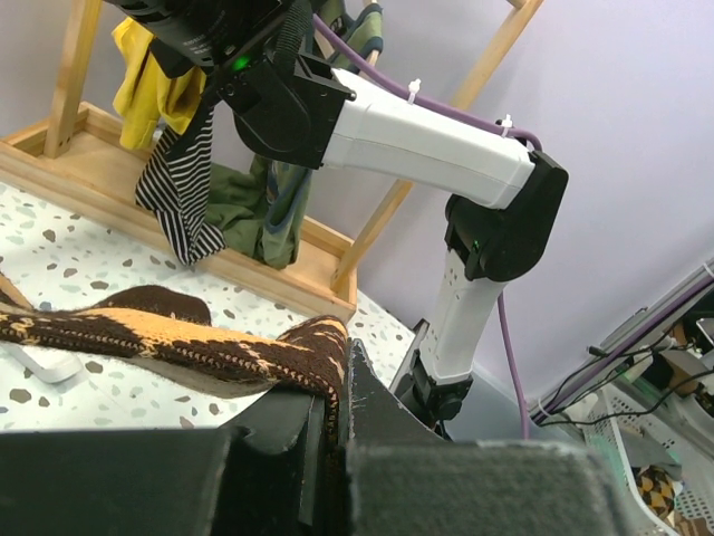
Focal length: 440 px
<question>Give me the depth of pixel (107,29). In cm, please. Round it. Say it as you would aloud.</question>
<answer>Seventy centimetres</answer>
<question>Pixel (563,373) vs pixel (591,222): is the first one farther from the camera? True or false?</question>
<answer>True</answer>
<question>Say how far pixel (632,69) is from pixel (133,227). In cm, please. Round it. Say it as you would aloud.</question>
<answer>Eighty-one centimetres</answer>
